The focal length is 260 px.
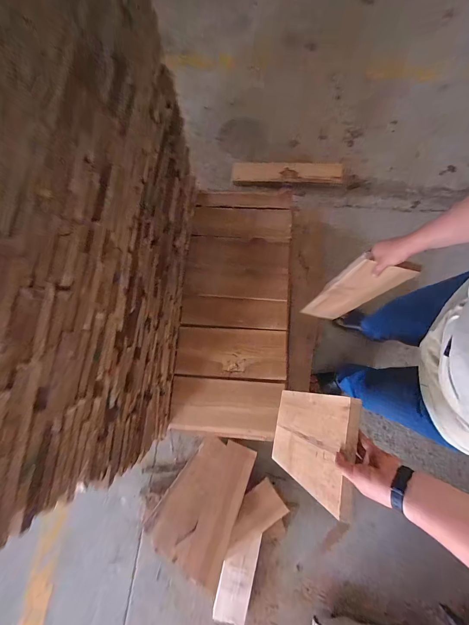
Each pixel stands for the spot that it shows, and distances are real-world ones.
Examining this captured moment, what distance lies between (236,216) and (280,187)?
44.6 cm

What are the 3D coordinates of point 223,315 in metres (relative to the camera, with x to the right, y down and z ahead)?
(-0.049, 0.013, 1.207)

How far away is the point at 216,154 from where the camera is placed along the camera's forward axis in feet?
5.388

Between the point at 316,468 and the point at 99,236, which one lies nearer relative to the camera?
the point at 99,236

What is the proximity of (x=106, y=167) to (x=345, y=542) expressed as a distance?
1.647 meters

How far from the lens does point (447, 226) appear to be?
51.7 cm

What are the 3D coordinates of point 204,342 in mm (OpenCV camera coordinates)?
(-136, 136, 1175)

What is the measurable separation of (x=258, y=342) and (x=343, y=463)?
0.691 metres

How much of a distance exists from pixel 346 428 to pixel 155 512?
1.052 metres

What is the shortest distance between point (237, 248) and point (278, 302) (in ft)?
1.122

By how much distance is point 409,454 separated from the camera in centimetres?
120.1

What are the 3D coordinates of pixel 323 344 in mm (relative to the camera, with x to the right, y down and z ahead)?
(456, 162, 1339)

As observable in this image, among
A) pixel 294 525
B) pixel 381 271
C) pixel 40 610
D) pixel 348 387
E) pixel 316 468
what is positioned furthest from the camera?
pixel 40 610

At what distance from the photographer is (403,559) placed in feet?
3.632

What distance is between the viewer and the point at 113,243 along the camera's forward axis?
60.1cm

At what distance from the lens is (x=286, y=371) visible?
1.121m

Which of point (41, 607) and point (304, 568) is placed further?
point (41, 607)

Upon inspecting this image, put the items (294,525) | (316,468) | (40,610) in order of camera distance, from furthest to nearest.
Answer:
(40,610) → (294,525) → (316,468)

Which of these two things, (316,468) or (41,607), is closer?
(316,468)

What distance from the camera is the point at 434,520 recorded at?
36.9 cm

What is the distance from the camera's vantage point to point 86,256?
520 millimetres

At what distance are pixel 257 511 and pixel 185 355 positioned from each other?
722 mm

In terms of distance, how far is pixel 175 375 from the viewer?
1.117 metres
